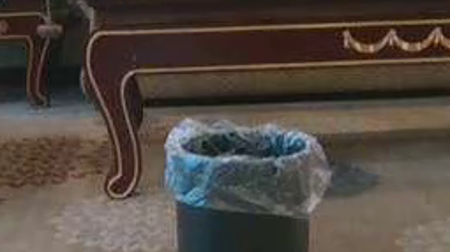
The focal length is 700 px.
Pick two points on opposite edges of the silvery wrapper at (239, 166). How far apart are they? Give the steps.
Actual span ≈ 27.3 cm
Edges: (166, 159), (331, 176)
Span in pixels = √((331 − 166)² + (176 − 159)²) = 166 px
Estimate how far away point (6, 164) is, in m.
2.10
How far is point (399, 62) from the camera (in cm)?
164.6
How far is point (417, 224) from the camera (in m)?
1.47
